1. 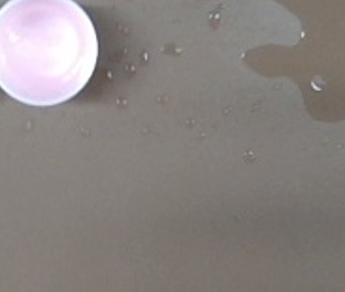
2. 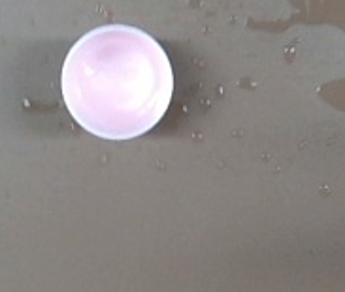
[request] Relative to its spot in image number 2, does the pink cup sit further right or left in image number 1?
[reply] left
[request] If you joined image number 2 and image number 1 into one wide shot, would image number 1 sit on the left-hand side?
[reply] no
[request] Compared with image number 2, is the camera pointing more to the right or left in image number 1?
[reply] right
